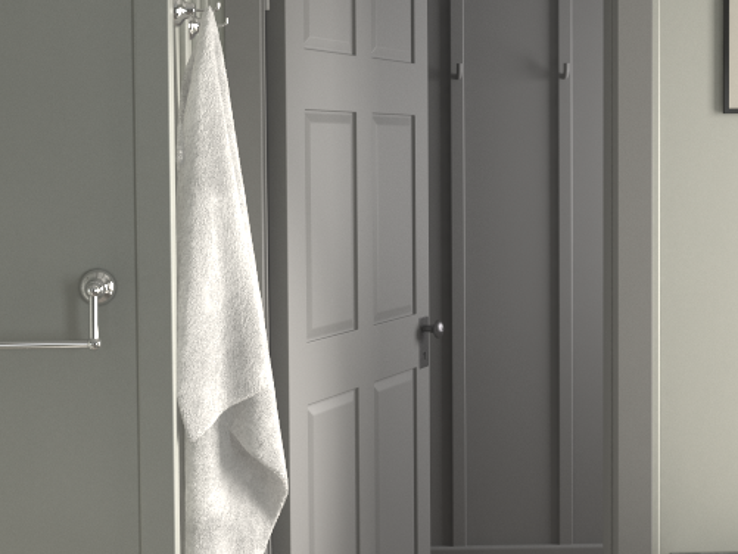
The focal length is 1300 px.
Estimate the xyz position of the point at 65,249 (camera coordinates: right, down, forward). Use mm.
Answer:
(-476, -43, 2031)

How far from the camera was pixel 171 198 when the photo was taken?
2.03 meters

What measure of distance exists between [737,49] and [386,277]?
1.12 meters

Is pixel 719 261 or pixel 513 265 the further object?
pixel 513 265

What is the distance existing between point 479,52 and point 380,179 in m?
1.01

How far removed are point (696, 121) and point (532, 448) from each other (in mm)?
1702

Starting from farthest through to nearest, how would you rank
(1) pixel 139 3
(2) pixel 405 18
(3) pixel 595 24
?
1. (3) pixel 595 24
2. (2) pixel 405 18
3. (1) pixel 139 3

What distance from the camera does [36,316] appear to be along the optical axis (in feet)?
6.68

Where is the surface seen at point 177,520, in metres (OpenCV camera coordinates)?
(-0.31, 0.39, 2.10)

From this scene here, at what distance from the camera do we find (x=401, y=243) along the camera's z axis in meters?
3.67

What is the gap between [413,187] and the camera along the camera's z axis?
3741mm

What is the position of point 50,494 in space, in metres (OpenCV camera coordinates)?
(-0.50, 0.34, 2.06)

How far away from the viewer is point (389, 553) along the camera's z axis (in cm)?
367

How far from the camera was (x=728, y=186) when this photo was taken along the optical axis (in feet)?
10.2

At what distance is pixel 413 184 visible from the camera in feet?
12.3

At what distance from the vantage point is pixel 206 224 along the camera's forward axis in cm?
211

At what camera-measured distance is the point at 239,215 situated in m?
2.16

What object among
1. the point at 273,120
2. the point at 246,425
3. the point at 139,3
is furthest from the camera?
the point at 273,120

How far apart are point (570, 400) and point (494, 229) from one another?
0.64m

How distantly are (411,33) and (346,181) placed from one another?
0.59m

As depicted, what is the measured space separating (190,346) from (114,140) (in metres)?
0.35

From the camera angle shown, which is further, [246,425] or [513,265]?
[513,265]

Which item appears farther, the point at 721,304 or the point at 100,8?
the point at 721,304
